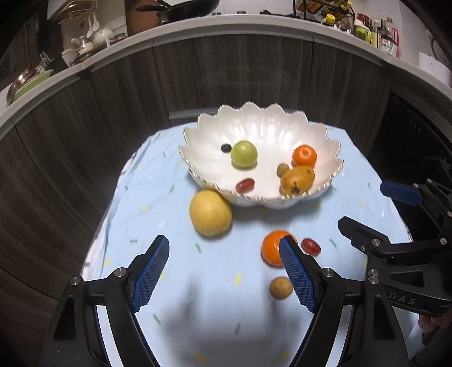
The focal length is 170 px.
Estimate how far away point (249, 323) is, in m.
0.152
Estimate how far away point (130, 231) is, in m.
0.241
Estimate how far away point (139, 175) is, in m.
0.323
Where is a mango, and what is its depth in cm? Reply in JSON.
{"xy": [297, 180], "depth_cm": 23.5}
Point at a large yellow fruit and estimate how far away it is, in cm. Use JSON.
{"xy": [210, 212], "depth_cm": 20.6}
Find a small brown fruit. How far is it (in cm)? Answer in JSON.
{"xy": [281, 287], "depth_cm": 16.3}
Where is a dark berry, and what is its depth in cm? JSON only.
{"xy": [226, 147], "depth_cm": 34.2}
